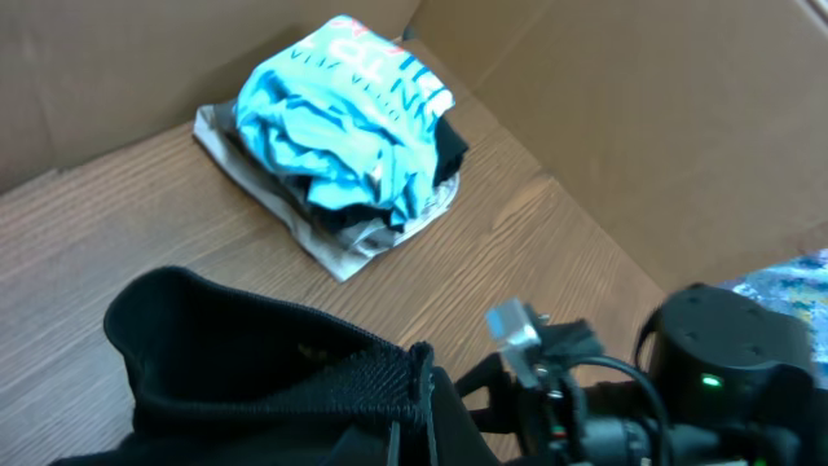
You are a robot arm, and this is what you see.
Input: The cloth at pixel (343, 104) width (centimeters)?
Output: 22.4 centimeters
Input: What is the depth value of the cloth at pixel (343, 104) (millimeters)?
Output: 451 millimeters
